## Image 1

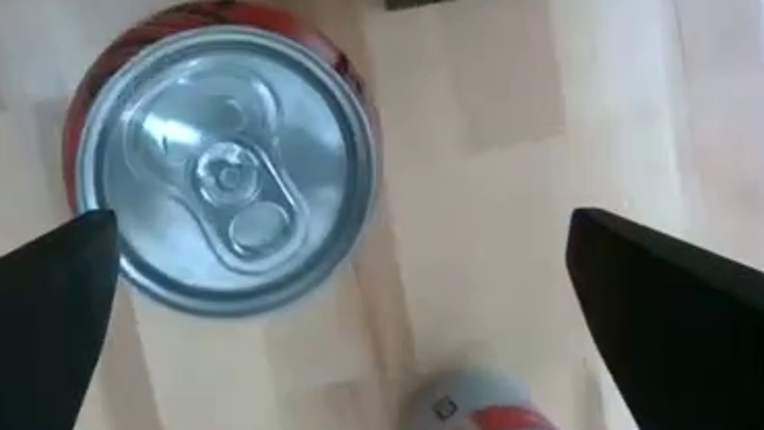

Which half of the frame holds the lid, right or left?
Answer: left
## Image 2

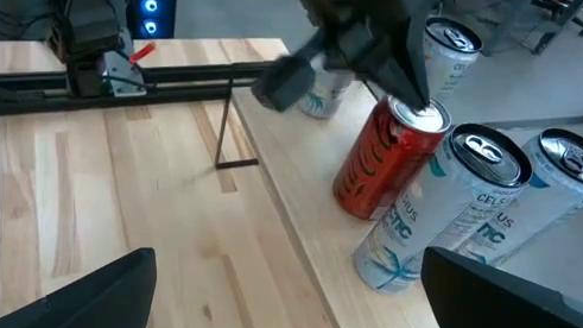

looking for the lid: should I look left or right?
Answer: right
